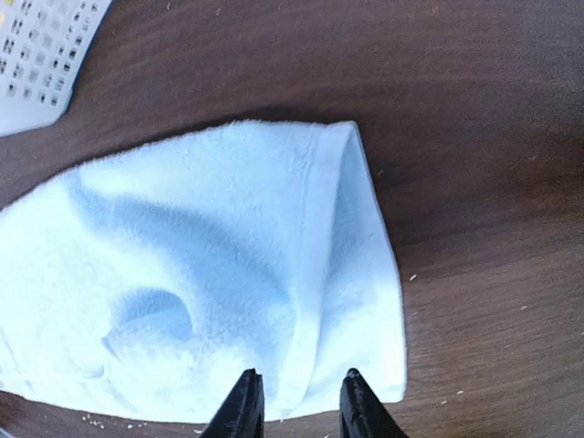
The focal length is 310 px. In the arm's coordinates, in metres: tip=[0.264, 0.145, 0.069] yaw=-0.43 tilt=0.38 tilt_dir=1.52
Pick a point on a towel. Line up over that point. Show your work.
Towel: at (173, 265)
Spot straight below the gripper: (316, 327)
Error right in the image ~ -0.072 m
Error up in the image ~ 0.029 m
Image right, in the arm's axes = (cos(yaw), sin(yaw)) = (cos(-0.43), sin(-0.43)) = (0.909, -0.417)
Image up, in the arm's axes = (-sin(yaw), cos(yaw)) = (0.417, 0.909)
Move = error right * image right + error up * image up = -0.072 * (0.909, -0.417) + 0.029 * (0.417, 0.909) = (-0.053, 0.056) m
Goal = tip + move = (0.264, 0.145) + (-0.053, 0.056) = (0.211, 0.201) m
Length of the move = sqrt((-0.053)**2 + 0.056**2) = 0.077 m
Already lined up (within 0.02 m)? 0.077 >= 0.02, so no
